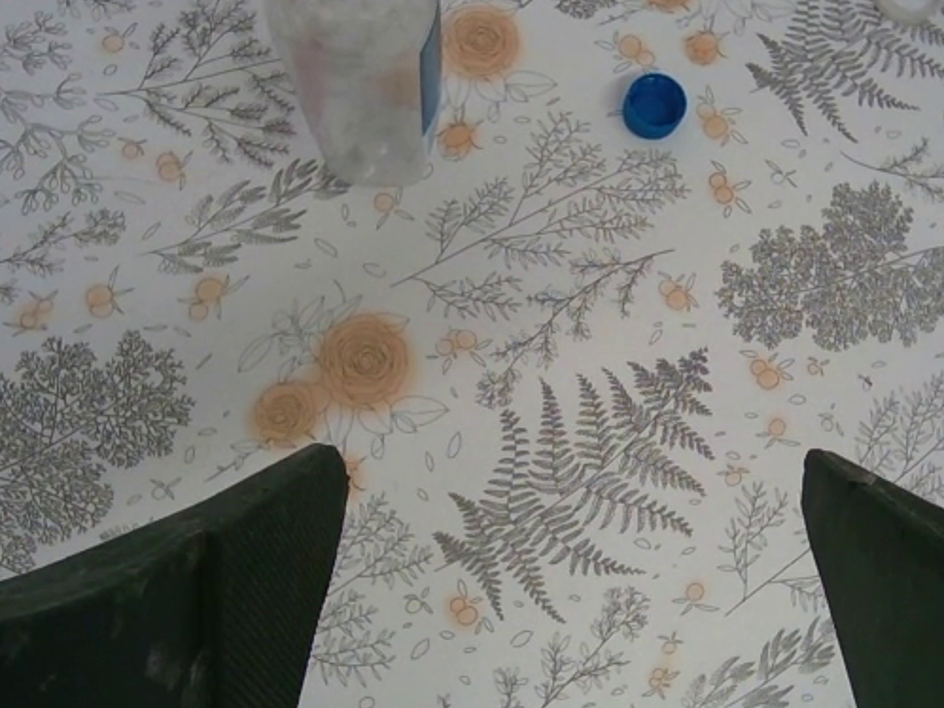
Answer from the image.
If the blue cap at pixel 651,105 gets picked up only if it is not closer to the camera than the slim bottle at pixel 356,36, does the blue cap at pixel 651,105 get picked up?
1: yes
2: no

1

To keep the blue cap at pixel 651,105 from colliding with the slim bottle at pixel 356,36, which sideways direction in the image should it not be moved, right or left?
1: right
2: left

2

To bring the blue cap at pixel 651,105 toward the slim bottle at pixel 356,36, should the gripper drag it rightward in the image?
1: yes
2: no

2

